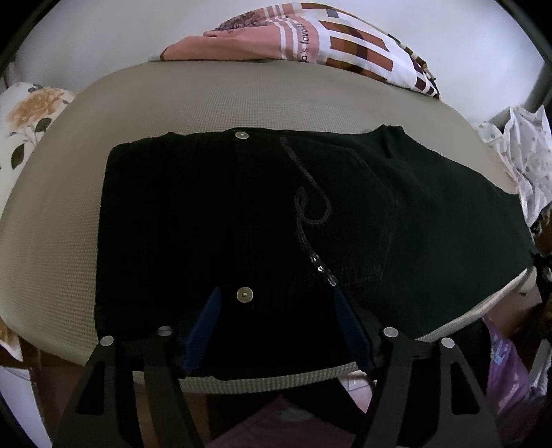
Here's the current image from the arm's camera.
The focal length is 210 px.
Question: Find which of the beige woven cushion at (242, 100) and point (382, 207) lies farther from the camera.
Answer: The beige woven cushion at (242, 100).

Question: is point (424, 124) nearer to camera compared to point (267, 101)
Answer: No.

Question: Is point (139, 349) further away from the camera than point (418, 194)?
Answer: No.

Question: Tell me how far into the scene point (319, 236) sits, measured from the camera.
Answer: 13.5 centimeters.

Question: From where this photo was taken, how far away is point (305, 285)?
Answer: 12.4 centimeters.

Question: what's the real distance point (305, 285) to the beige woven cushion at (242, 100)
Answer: 24.1 centimeters.

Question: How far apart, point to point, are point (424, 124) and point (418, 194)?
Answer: 25.5 centimeters.

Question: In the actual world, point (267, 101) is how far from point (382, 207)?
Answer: 19.9 centimeters.

